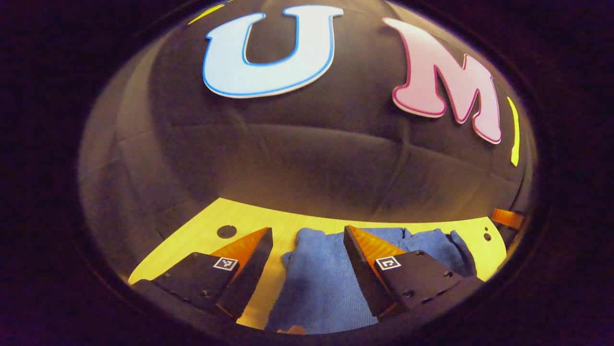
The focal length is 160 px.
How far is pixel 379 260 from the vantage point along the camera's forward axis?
0.068 metres

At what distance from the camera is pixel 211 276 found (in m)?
0.050

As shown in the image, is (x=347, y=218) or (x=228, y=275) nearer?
(x=228, y=275)

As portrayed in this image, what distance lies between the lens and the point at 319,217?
412 mm

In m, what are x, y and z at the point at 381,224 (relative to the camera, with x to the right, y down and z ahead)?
(0.221, 0.162, 0.399)

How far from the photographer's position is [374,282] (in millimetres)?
59

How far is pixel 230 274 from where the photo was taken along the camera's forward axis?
5.6 centimetres

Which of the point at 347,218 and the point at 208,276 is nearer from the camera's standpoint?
the point at 208,276

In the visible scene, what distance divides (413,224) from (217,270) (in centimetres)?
50.8

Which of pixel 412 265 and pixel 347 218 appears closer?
pixel 412 265

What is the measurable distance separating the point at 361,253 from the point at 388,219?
0.352 meters

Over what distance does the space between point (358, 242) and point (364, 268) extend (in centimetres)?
3.0

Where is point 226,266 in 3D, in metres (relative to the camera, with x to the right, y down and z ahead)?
(-0.045, 0.056, 0.062)

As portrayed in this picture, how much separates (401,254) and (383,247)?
0.023 m

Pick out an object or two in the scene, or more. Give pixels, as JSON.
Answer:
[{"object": "pale wooden table", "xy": [201, 230]}, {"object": "blue garment", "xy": [322, 283]}]

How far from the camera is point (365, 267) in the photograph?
0.249 feet

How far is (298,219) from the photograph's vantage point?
404 millimetres

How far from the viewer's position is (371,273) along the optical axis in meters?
0.066
